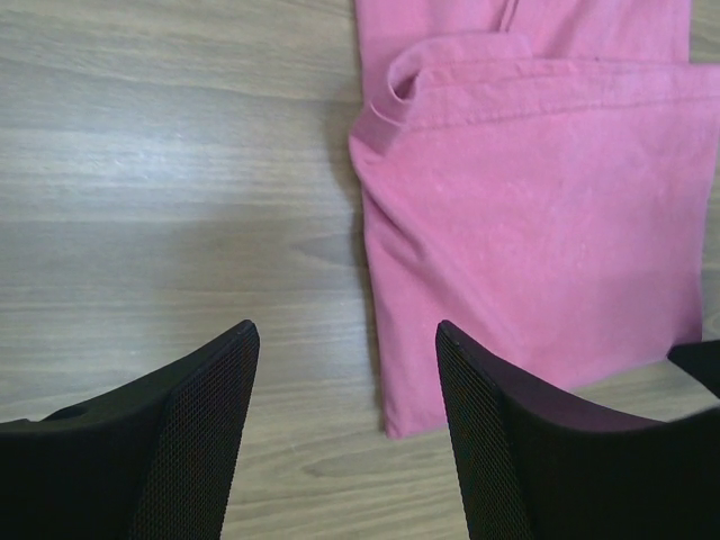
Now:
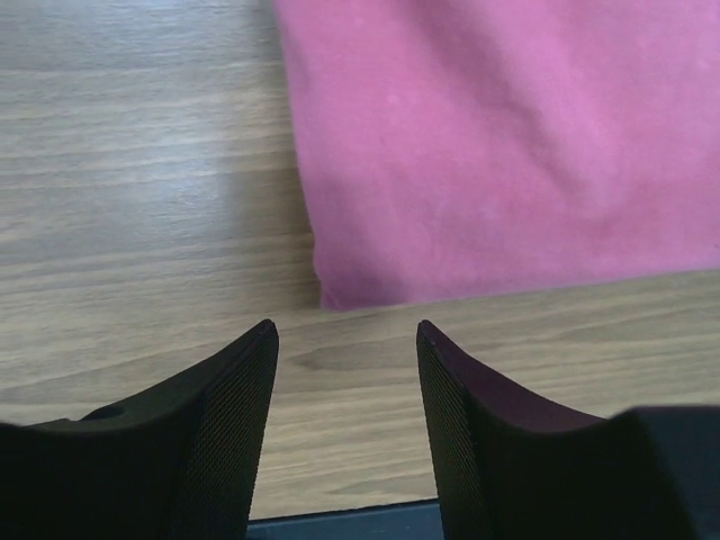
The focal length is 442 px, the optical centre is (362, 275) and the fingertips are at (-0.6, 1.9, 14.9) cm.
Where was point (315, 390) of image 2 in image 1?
[315, 495]
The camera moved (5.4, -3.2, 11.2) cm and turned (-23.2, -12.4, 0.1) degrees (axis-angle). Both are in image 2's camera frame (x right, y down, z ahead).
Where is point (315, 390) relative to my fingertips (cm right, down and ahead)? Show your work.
Match in image 1: (315, 495)
Lens distortion: small
With the camera's turn undone = (315, 495) rotated by (23.2, 12.4, -0.1) degrees = (412, 300)
Shift in x = 412 − 315 = 97 px
Pixels from centre = 412 − 362 = 50 px
Depth = (focal length × move right − pixels from centre × move ahead) ÷ shift = (442 × 5.4 − 50 × 11.2) ÷ 97 = (2386.8 − 560) ÷ 97 = 1826.8 ÷ 97 = 18.8 cm
Right of the camera = (x − centre x) × depth ÷ focal length = (315 − 362) × 18.8 ÷ 442 = -2.0 cm
Down from the camera = (y − centre y) × depth ÷ focal length = (390 − 275) × 18.8 ÷ 442 = 4.9 cm
From the fingertips = (right, down, depth) − fingertips = (-2.0, 4.9, 18.8) − (-0.6, 1.9, 14.9) = (-1.4, 3.0, 3.9) cm
Between the fingers? no
